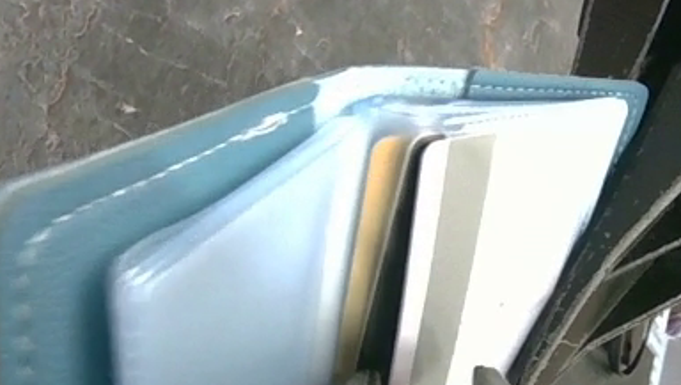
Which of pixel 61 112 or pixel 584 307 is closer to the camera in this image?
pixel 584 307

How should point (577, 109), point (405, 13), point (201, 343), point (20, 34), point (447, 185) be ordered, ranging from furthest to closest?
point (405, 13), point (20, 34), point (577, 109), point (447, 185), point (201, 343)

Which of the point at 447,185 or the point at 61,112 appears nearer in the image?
the point at 447,185

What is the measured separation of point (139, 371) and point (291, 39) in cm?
20.5

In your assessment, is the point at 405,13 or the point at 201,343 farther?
the point at 405,13

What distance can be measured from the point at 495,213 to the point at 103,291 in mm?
76

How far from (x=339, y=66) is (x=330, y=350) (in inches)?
7.34

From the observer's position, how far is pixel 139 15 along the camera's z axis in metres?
0.242

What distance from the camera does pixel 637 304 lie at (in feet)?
0.659

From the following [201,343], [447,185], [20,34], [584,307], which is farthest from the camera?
[20,34]

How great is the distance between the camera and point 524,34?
0.404 metres

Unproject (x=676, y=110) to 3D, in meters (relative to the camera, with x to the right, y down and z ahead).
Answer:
(0.076, -0.019, 0.170)

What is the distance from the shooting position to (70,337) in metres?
0.090

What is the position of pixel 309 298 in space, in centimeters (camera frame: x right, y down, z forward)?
(-0.5, 1.7, 11.9)

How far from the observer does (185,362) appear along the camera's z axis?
10.1cm

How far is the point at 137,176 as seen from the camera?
3.68 inches

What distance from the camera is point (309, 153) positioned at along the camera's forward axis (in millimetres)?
111

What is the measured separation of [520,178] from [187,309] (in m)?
0.072

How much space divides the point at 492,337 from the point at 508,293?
0.036ft

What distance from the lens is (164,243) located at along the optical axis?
0.096 metres

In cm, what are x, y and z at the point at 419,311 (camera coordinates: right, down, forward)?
(1.4, 2.1, 13.7)

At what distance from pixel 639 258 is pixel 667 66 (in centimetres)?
4.7

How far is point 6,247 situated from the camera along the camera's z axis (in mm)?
84
